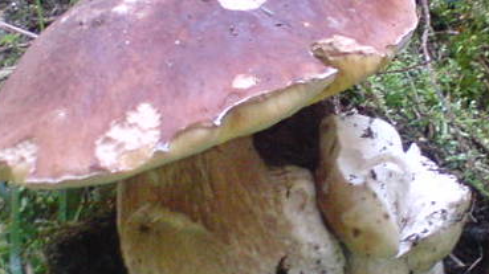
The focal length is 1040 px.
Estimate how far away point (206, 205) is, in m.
0.425
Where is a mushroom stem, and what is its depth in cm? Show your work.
Location: (224, 237)
Edges: (121, 232), (341, 250)
Span in pixels = √((341 − 121)² + (250 − 232)²) = 221 px
Physical span ≈ 9.0 cm
Distance from the camera = focal length × physical span / span in pixels = 1040 × 9.0 / 221 = 42.4 cm
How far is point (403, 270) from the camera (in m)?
0.437
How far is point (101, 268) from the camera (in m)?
0.467
